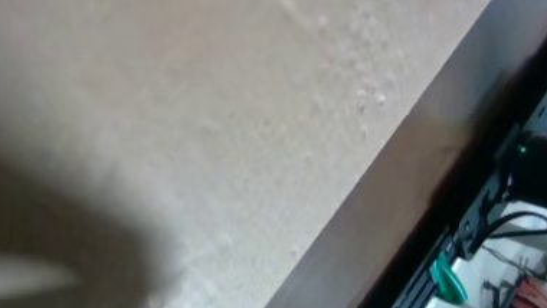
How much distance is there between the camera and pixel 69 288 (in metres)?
0.088

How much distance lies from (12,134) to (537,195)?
18.13 inches

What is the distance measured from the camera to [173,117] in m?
0.097

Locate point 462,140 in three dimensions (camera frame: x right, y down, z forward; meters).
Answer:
(0.170, -0.011, 0.441)

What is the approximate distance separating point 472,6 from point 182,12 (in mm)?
118

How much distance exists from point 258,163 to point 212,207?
17 mm

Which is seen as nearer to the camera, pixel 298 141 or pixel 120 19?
pixel 120 19

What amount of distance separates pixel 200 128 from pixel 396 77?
0.240 ft

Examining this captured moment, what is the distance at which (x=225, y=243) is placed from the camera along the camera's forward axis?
0.373 ft

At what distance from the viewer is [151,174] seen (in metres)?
0.096

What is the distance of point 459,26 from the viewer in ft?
0.553

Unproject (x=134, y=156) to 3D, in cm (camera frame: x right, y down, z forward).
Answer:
(-2.8, 0.0, 9.3)

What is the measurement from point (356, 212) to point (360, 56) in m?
0.227

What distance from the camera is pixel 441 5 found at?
0.157 metres

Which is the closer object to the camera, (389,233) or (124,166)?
(124,166)

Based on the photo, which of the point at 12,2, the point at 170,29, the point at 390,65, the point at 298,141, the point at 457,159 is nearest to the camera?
the point at 12,2

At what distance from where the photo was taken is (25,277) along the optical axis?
0.267 feet

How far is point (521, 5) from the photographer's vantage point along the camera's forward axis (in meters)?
0.453

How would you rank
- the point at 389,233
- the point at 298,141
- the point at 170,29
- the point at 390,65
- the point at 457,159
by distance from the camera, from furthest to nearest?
the point at 457,159 → the point at 389,233 → the point at 390,65 → the point at 298,141 → the point at 170,29

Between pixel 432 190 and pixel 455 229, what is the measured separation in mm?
39

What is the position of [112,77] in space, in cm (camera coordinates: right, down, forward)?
(-3.0, -1.4, 8.6)

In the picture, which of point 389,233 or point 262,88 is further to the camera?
point 389,233

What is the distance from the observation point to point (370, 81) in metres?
0.140
